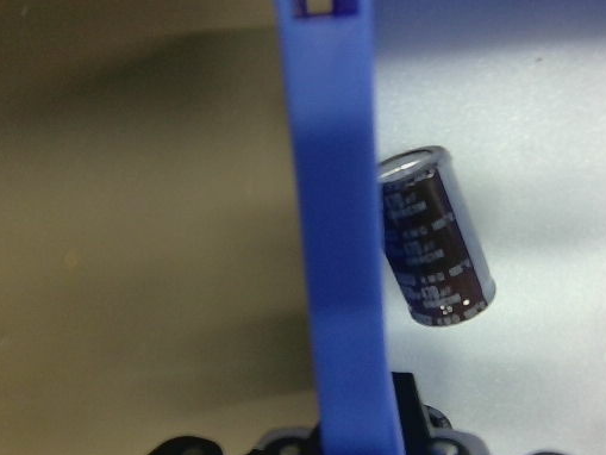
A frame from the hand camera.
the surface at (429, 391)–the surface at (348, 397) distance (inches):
8.5
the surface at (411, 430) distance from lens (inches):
4.7
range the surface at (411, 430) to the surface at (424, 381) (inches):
6.7
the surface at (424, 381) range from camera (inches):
11.1
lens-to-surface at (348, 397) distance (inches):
3.3
